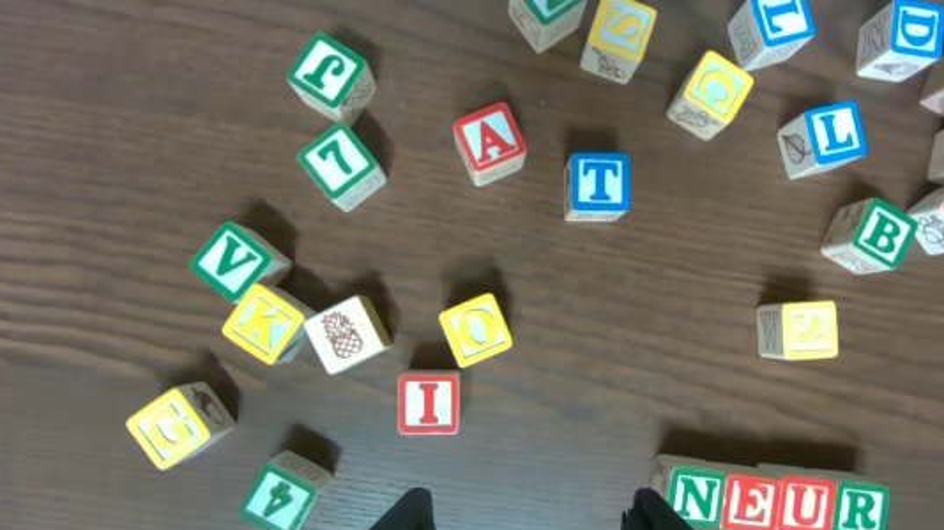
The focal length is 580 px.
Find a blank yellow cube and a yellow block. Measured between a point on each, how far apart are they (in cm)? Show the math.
Blank yellow cube: pixel (181, 423), depth: about 27.8 cm
Yellow block: pixel (476, 329), depth: about 28.9 cm
Offset across the image: about 15.0 cm
Depth offset = 28.9 - 27.8 = 1.1 cm
Total distance = sqrt(offset across the image^2 + depth offset^2) = sqrt(15.0^2 + 1.1^2) = 15.0 cm
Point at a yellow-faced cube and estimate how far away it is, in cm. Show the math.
Pixel: (798, 327)
Edge pixels: (796, 302), (799, 359)
Apparent span = sqrt((799 - 796)^2 + (359 - 302)^2) = 57 px
Real span: about 3.0 cm
Depth = focal length * real span / apparent span = 580 * 3.0 / 57 = 30.5 cm
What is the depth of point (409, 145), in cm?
31.8
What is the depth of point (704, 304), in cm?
32.9
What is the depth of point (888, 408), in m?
0.336
